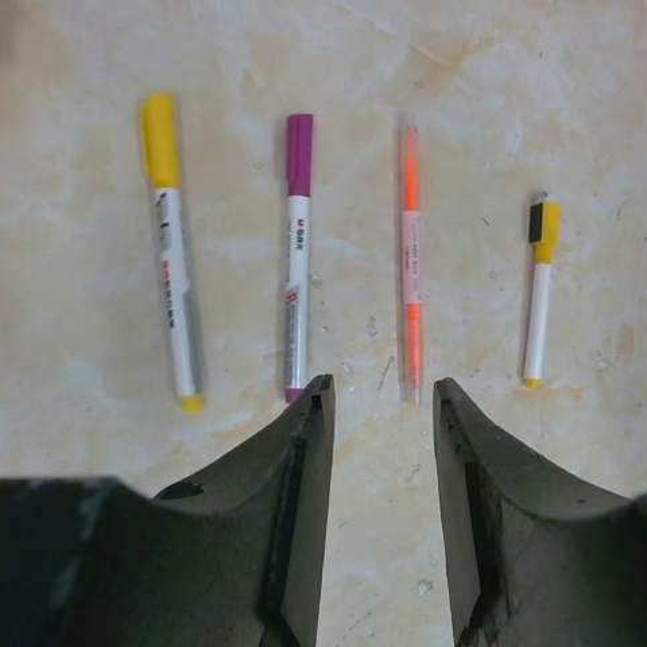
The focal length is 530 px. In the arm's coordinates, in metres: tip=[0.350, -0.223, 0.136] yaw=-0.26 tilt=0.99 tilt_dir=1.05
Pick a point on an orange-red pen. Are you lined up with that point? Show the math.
Orange-red pen: at (410, 219)
Where the gripper would land, going straight down: (303, 379)
Offset right in the picture ≈ 0.053 m
Offset up in the picture ≈ 0.082 m
Picture right, in the arm's axes = (cos(yaw), sin(yaw)) = (cos(-0.26), sin(-0.26)) = (0.966, -0.257)
Picture up, in the arm's axes = (-sin(yaw), cos(yaw)) = (0.257, 0.966)
Move = offset right × picture right + offset up × picture up = 0.053 × (0.966, -0.257) + 0.082 × (0.257, 0.966) = (0.072, 0.066) m
New position = tip + move = (0.350, -0.223) + (0.072, 0.066) = (0.422, -0.157) m
Distance to move = √(0.072² + 0.066²) = 0.098 m
Lined up (within 0.02 m)? 0.098 ≥ 0.02, so no
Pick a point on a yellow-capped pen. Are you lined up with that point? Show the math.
Yellow-capped pen: at (155, 113)
Where the gripper would land, going straight down: (303, 379)
Offset right in the picture ≈ -0.071 m
Offset up in the picture ≈ 0.118 m
Picture right, in the arm's axes = (cos(yaw), sin(yaw)) = (cos(-0.26), sin(-0.26)) = (0.966, -0.257)
Picture up, in the arm's axes = (-sin(yaw), cos(yaw)) = (0.257, 0.966)
Move = offset right × picture right + offset up × picture up = -0.071 × (0.966, -0.257) + 0.118 × (0.257, 0.966) = (-0.038, 0.132) m
New position = tip + move = (0.350, -0.223) + (-0.038, 0.132) = (0.312, -0.091) m
Distance to move = √((-0.038)² + 0.132²) = 0.137 m
Lined up (within 0.02 m)? 0.137 ≥ 0.02, so no
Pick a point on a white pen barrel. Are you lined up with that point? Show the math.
White pen barrel: at (533, 370)
Where the gripper would land, going straight down: (303, 379)
Offset right in the picture ≈ 0.132 m
Offset up in the picture ≈ 0.004 m
Picture right, in the arm's axes = (cos(yaw), sin(yaw)) = (cos(-0.26), sin(-0.26)) = (0.966, -0.257)
Picture up, in the arm's axes = (-sin(yaw), cos(yaw)) = (0.257, 0.966)
Move = offset right × picture right + offset up × picture up = 0.132 × (0.966, -0.257) + 0.004 × (0.257, 0.966) = (0.129, -0.030) m
New position = tip + move = (0.350, -0.223) + (0.129, -0.030) = (0.479, -0.253) m
Distance to move = √(0.129² + (-0.030)²) = 0.132 m
Lined up (within 0.02 m)? 0.132 ≥ 0.02, so no
